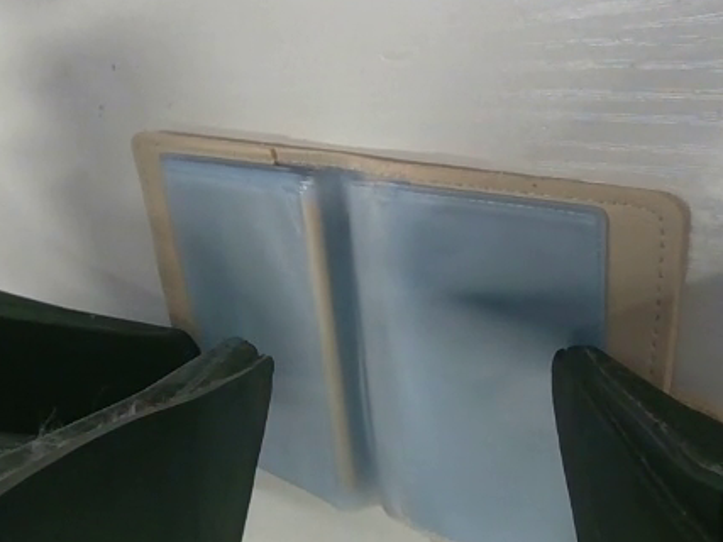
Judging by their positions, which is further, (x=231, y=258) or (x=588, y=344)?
(x=231, y=258)

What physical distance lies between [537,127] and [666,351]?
0.05m

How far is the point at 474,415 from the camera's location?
0.17 m

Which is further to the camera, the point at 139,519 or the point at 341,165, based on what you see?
the point at 341,165

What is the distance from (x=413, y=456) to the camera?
0.646 ft

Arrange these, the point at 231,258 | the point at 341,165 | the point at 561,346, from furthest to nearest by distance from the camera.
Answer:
the point at 231,258
the point at 341,165
the point at 561,346

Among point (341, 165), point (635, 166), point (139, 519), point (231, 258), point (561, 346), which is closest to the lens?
point (139, 519)

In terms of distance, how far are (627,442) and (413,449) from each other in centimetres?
10.3

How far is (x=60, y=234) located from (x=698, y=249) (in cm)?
23.7

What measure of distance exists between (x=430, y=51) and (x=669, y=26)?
50 millimetres

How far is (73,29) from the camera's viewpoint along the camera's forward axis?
233 mm

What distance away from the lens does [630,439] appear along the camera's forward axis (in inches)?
3.83

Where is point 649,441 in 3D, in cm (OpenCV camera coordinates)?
(3.7, 2.2, 9.0)

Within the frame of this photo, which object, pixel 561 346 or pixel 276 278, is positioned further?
pixel 276 278

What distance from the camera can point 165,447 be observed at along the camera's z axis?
94 millimetres

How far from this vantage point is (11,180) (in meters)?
0.30

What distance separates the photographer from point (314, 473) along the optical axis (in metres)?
0.22

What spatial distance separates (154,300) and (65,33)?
91mm

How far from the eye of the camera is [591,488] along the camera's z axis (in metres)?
0.12

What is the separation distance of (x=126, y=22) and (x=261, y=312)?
0.302 ft

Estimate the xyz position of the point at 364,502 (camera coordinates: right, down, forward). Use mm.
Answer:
(2, 68, 216)

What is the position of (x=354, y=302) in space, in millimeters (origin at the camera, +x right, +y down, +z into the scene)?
(-1, 8, 191)

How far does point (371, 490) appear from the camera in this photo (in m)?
0.21
